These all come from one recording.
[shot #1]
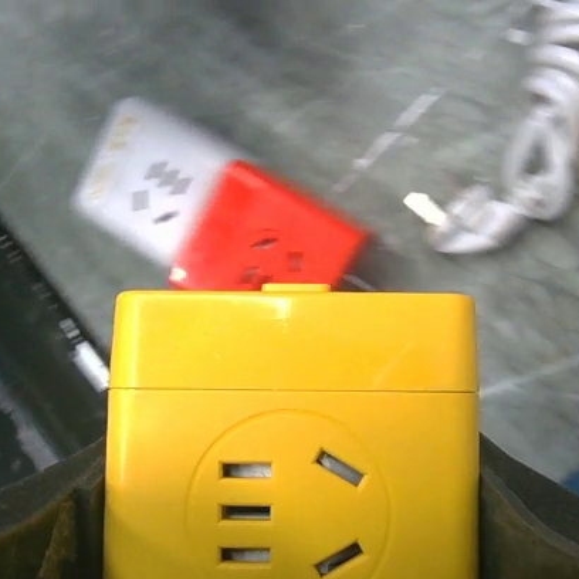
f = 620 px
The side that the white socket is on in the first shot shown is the left.
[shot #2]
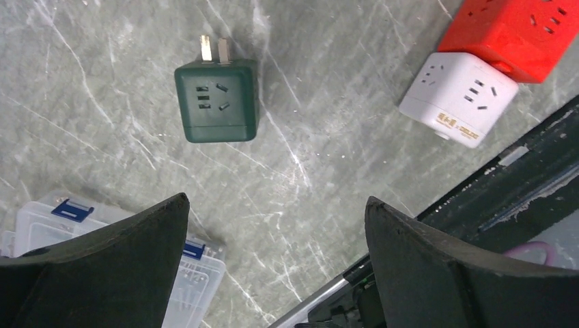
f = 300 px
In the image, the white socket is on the right.
